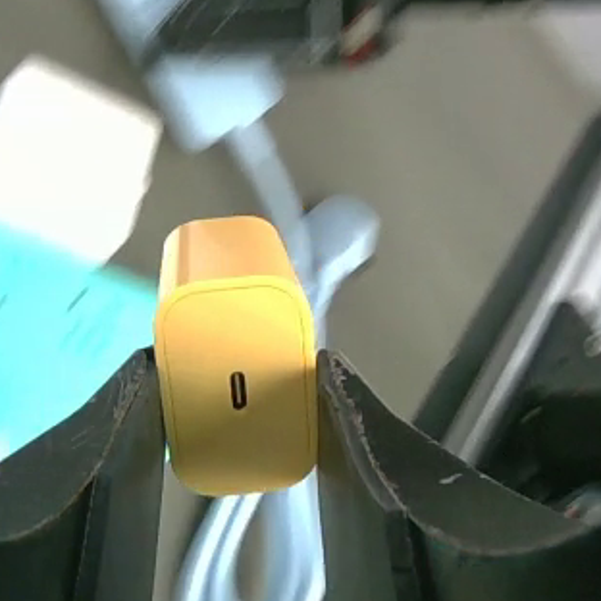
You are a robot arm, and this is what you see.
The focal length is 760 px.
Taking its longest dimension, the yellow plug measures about 0.06 m.
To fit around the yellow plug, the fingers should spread 0.03 m.
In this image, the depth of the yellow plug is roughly 0.13 m.
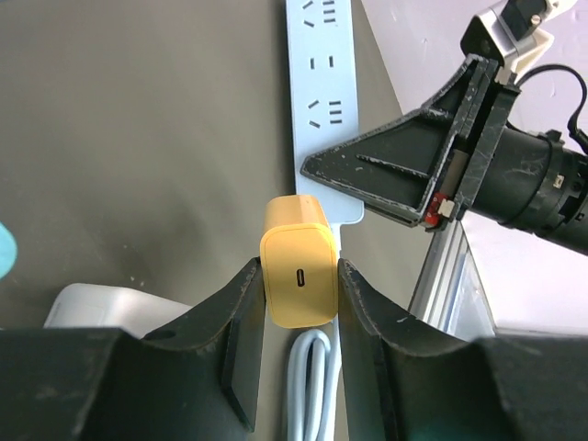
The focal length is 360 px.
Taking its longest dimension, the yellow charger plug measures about 0.05 m.
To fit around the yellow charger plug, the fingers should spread 0.03 m.
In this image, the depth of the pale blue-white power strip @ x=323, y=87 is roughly 0.24 m.
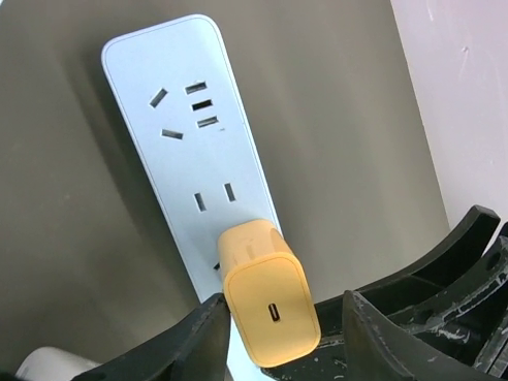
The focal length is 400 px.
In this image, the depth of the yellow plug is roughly 0.14 m.
